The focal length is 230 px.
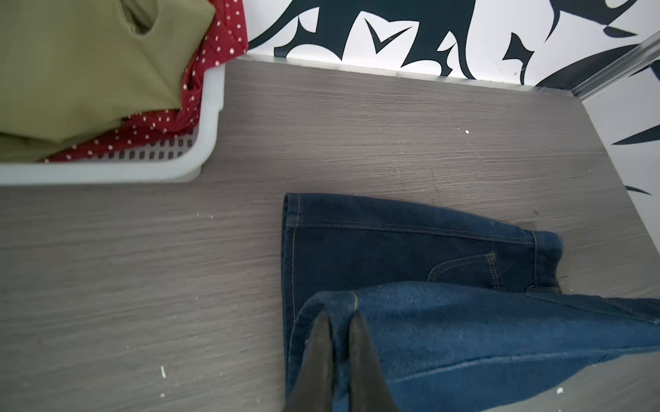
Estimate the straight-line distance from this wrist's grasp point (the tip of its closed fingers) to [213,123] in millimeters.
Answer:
187

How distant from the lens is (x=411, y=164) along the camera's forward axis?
378mm

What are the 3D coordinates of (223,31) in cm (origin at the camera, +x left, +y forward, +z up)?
(10.3, 20.9, 14.1)

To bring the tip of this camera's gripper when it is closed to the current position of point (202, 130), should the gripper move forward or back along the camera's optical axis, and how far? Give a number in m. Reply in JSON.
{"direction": "forward", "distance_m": 0.101}

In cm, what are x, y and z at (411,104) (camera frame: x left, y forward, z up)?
(-13.7, 42.1, 15.9)

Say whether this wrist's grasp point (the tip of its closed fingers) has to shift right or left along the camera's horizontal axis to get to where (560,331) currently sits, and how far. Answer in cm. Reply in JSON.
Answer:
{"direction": "right", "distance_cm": 15.9}

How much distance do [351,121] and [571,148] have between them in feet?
1.638

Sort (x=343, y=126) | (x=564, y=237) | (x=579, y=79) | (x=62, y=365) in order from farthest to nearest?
(x=579, y=79)
(x=564, y=237)
(x=343, y=126)
(x=62, y=365)

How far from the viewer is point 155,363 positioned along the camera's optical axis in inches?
8.72

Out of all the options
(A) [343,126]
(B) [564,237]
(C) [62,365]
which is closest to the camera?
(C) [62,365]

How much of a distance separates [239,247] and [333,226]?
11.7cm

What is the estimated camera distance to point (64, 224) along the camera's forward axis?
0.776 feet

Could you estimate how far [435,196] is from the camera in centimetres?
36.8

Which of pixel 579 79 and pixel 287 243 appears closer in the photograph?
pixel 287 243

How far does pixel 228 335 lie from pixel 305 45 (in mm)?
417

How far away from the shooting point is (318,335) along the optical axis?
79mm

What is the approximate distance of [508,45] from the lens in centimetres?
45.6

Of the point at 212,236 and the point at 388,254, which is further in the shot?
the point at 388,254

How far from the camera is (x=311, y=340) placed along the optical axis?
0.252 feet

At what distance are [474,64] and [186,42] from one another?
0.529 metres

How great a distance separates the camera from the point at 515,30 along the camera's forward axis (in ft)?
1.410

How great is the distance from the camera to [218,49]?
20.8 cm

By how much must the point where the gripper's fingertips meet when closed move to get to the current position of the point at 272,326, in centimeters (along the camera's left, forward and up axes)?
(7.1, 16.1, -8.2)

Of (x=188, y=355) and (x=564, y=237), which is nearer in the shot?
(x=188, y=355)

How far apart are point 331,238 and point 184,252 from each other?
16.9cm

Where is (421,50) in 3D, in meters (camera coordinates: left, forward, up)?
(-0.161, 0.439, 0.262)

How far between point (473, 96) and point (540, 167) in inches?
7.31
